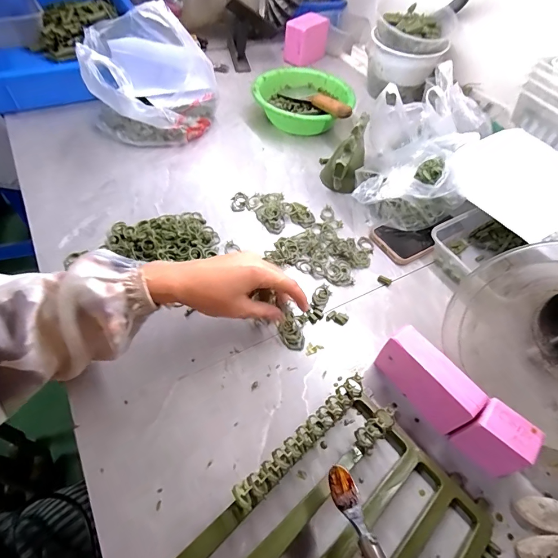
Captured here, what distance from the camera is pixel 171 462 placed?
1.175 ft

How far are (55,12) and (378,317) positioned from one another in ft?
3.488

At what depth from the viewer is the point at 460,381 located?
14.55 inches

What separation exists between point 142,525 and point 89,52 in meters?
0.625

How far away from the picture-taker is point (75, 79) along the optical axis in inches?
26.73

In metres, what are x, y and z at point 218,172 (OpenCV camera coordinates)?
(-0.107, -0.188, 0.632)

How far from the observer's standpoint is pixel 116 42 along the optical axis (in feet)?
2.025

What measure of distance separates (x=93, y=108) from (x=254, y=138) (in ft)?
1.092

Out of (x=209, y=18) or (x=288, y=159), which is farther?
(x=209, y=18)

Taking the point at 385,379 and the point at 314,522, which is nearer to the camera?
the point at 314,522

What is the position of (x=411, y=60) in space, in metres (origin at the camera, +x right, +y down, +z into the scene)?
(0.278, -0.457, 0.748)

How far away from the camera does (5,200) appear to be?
1481 mm

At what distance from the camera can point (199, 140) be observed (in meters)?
0.695

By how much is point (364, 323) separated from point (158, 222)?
334 mm

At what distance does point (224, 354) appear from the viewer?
0.434 m

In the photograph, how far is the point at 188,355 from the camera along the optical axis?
429 mm

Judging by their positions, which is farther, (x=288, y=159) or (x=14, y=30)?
(x=14, y=30)

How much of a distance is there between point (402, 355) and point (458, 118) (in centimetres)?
42.4

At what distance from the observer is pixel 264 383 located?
0.415 m

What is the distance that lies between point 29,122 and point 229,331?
61.7 centimetres

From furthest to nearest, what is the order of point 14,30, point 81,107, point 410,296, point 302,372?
1. point 14,30
2. point 81,107
3. point 410,296
4. point 302,372

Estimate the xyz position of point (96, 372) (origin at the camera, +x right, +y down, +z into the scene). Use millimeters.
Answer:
(-202, 104, 397)

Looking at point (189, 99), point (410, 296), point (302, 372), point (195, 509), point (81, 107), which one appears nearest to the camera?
point (195, 509)
